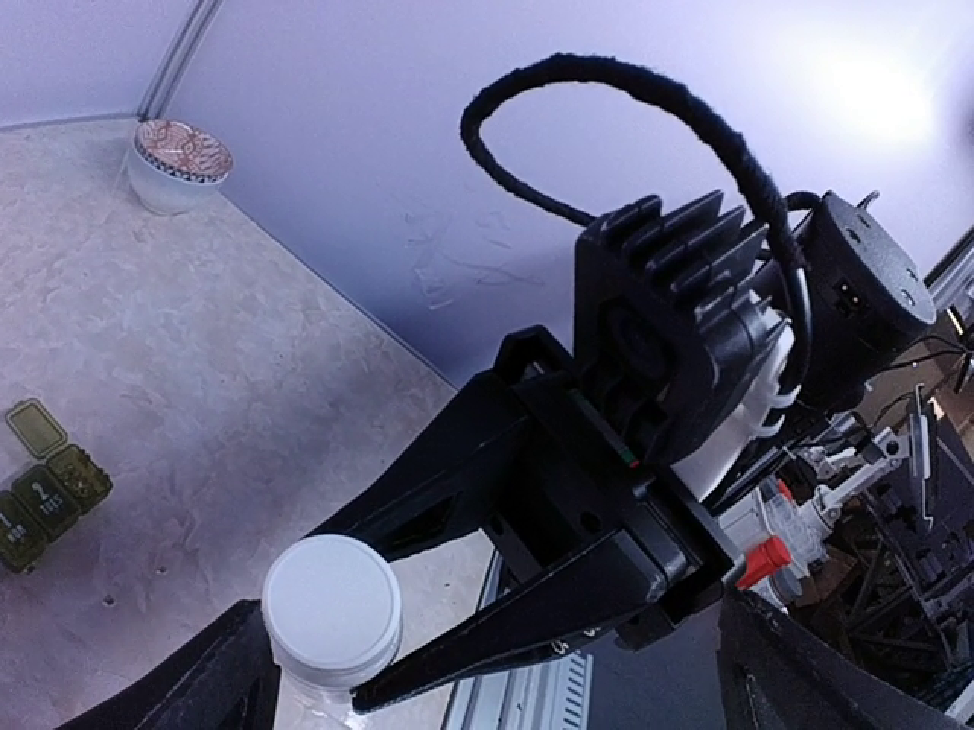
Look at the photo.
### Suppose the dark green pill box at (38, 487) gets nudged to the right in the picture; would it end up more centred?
yes

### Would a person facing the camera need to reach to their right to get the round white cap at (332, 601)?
yes

